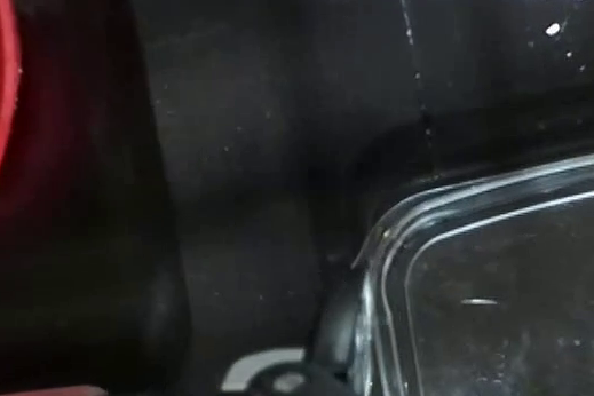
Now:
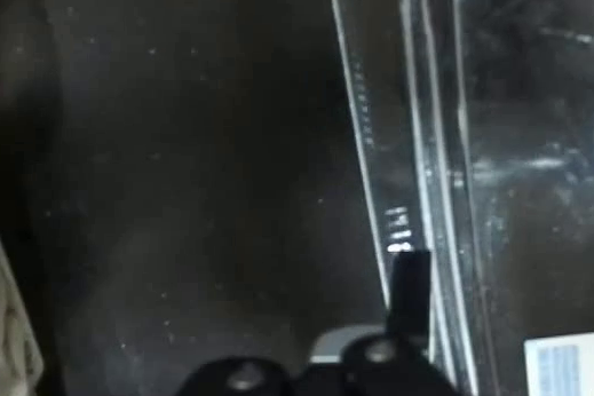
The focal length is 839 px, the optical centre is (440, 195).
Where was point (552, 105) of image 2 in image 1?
[479, 351]
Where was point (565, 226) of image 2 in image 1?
out of view
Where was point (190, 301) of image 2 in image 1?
out of view
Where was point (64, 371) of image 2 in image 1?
out of view
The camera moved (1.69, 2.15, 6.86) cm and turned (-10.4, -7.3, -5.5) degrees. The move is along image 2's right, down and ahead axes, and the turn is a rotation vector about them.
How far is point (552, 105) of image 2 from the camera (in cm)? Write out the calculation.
Same point in image 1: (479, 351)
Lens distortion: small
Corrected for the turn = (479, 351) rotated by (10.4, 7.3, 5.5) degrees = (578, 206)
Parallax in y = 206 − 105 = 101 px
Pixels from centre = 206 − 195 = 11 px
Depth = (focal length × move down − pixels from centre × move ahead) / parallax = (839 × 2.15 − 11 × 6.86) / 101 = (1803.85 − 75.46) / 101 = 1728.39 / 101 = 17.1 cm
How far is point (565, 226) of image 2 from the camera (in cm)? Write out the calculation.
Same point in image 1: out of view, so can't triangulate
Estimated depth ≈ 18.3 cm
